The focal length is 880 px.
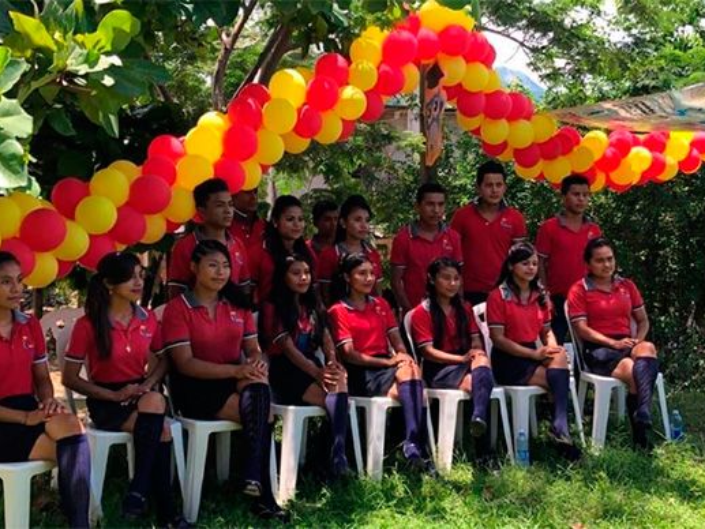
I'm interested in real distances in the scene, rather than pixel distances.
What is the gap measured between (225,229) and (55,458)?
146 centimetres

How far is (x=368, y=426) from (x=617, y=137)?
265 cm

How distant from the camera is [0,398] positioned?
3.28 meters

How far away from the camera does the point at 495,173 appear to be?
16.5ft

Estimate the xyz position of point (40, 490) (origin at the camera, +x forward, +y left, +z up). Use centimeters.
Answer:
(389, 137, -99)

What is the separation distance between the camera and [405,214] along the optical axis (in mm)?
7752

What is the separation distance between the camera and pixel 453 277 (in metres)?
4.42

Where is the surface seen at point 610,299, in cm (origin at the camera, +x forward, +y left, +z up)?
(481, -141, -19)

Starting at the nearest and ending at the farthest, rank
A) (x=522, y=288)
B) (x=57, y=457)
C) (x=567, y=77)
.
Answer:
(x=57, y=457) < (x=522, y=288) < (x=567, y=77)

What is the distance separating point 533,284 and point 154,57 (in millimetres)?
2616

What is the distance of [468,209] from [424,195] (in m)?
0.40

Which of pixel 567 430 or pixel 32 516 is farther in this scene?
pixel 567 430

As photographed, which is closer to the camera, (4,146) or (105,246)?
(4,146)

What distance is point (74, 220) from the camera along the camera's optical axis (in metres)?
3.63

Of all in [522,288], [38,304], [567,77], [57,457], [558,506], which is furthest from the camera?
[567,77]

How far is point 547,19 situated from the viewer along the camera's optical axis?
276 inches

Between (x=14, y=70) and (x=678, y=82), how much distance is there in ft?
16.0

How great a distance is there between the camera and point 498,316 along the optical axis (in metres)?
4.57

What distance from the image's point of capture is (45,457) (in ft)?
10.5

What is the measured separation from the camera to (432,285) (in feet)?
14.8

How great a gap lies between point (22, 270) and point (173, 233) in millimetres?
1362

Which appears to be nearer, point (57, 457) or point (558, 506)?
point (57, 457)

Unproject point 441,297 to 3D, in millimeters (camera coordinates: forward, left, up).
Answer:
(4498, -452, -170)
